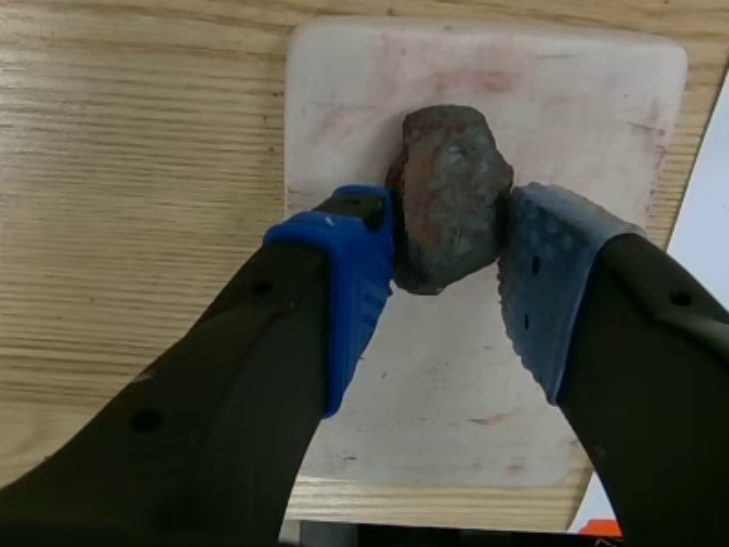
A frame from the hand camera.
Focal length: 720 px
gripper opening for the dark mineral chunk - 1.9 cm
